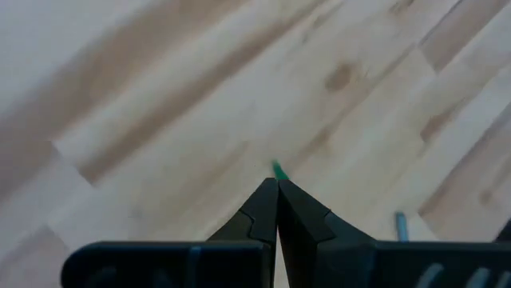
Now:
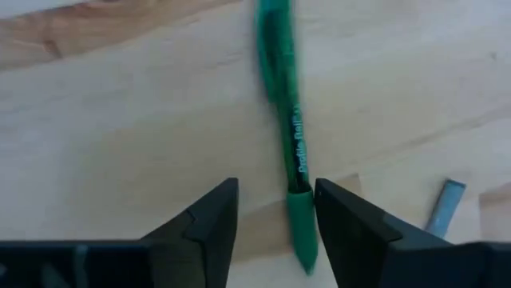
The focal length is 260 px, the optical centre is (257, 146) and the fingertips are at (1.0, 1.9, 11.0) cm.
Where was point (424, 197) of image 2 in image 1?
[388, 224]
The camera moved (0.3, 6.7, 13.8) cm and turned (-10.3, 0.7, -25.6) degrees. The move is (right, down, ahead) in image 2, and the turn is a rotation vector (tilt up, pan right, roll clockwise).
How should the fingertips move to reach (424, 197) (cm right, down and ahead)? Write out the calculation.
Same point in image 1: (388, 224)
Lens distortion: small
With the camera's turn undone = (388, 224) rotated by (10.3, -0.7, 25.6) degrees = (343, 221)
Shift in x = 343 − 424 = -81 px
Pixels from centre = 343 − 257 = 86 px
Depth = (focal length × move right − pixels from centre × move ahead) / shift = (260 × 0.3 − 86 × 13.8) / (-81) = (78 − 1186.8) / (-81) = -1108.8 / (-81) = 13.7 cm
Right of the camera = (x − centre x) × depth / focal length = (424 − 257) × 13.7 / 260 = 8.8 cm
Down from the camera = (y − centre y) × depth / focal length = (197 − 146) × 13.7 / 260 = 2.7 cm
From the fingertips = (right, down, depth) − fingertips = (8.8, 2.7, 13.7) − (1.0, 1.9, 11.0) = (7.8, 0.8, 2.7) cm
Between the fingers? no
